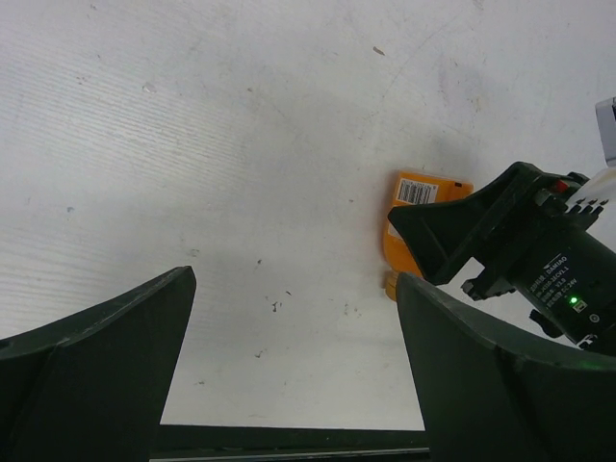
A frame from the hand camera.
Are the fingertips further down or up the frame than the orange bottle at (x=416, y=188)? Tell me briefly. The fingertips are further down in the frame.
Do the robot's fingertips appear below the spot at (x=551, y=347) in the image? No.
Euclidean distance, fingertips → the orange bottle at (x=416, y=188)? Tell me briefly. From the end effector fingertips to the orange bottle at (x=416, y=188) it is 18.8 centimetres.
